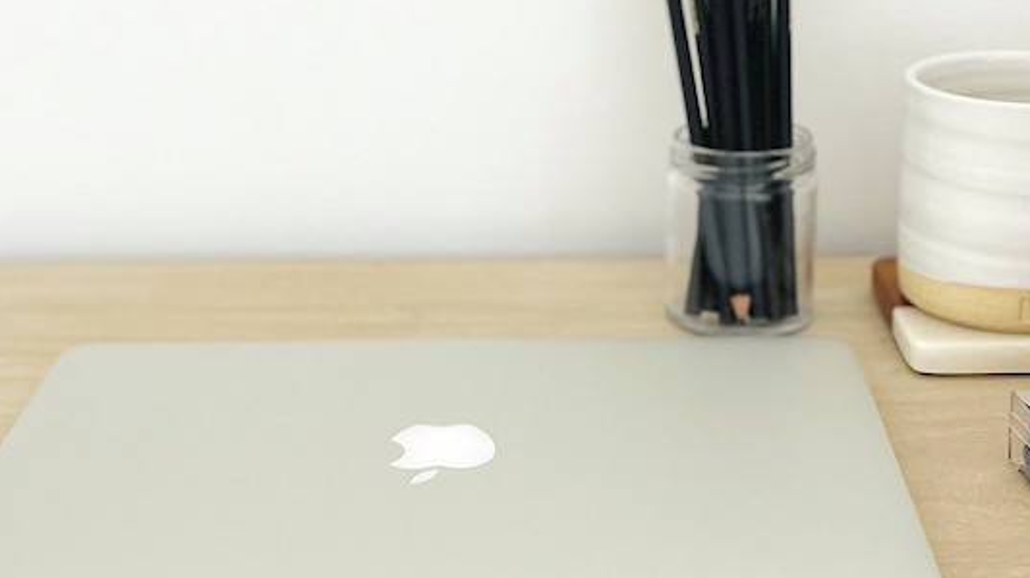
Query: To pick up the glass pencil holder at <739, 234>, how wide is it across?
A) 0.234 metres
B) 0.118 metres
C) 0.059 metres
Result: C
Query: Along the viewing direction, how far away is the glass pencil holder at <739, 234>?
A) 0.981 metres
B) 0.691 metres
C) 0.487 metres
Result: A
